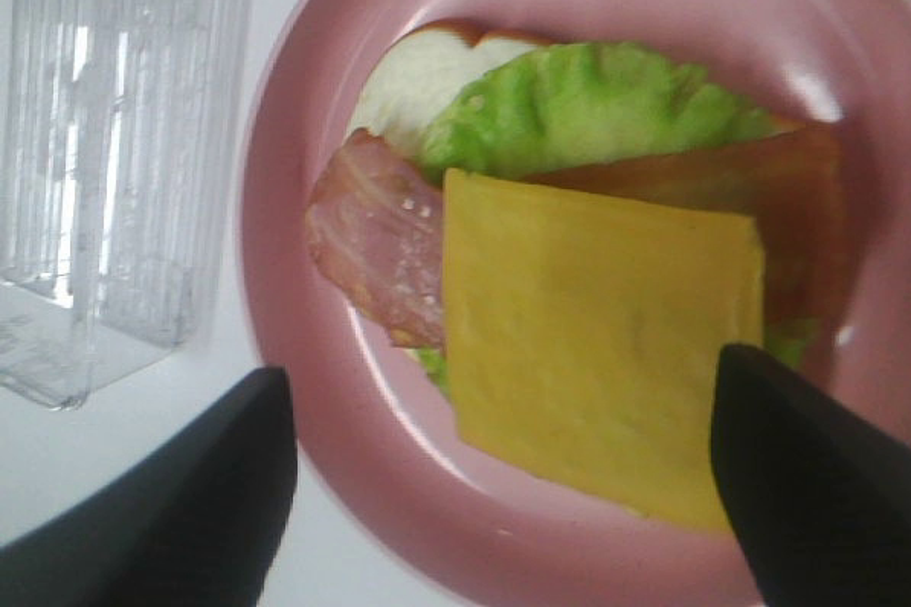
The fingertips would come level with the bacon strip at (374, 214) after a forward move of 4.1 inches.
Lining my fingers up with the bacon strip at (374, 214) takes a sideways move of 1.2 inches to the left.
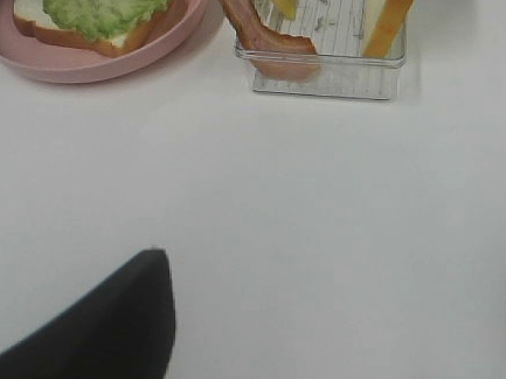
The fingertips would come level with the bacon strip at (255, 35) after a forward move of 13.9 inches.
Lining my fingers up with the bacon strip at (255, 35) takes a sideways move of 2.1 inches to the left.
